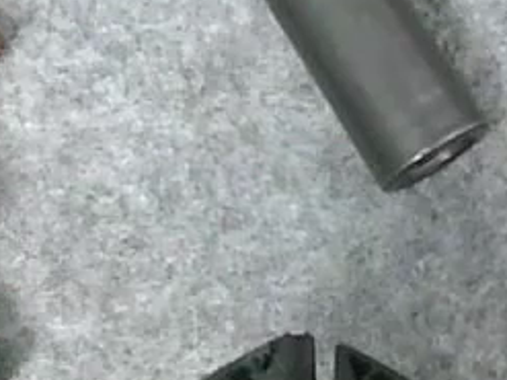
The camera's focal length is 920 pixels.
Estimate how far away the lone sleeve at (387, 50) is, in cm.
12.9
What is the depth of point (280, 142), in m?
0.144
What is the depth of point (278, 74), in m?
0.145
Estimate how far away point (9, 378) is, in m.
0.144
